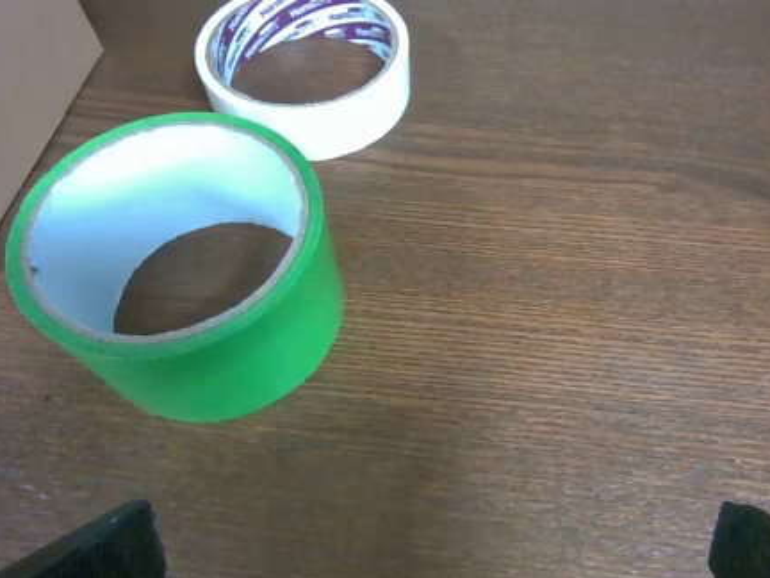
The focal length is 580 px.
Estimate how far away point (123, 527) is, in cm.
8.3
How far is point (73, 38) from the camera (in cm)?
26.0
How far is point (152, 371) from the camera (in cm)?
15.4
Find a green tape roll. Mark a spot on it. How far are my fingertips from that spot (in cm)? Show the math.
Where the fingertips would meet: pixel (441, 531), depth ≈ 9.5 cm
Green tape roll: pixel (184, 172), depth ≈ 20.1 cm
Ahead = object depth − fingertip depth = 20.1 − 9.5 = 10.6 cm
Right of the fingertips ≈ -9.0 cm
Down from the fingertips ≈ -8.6 cm
Straight-line distance = √(ahead² + right² + down²) = √(10.6² + (-9.0)² + (-8.6)²) = 16.3 cm
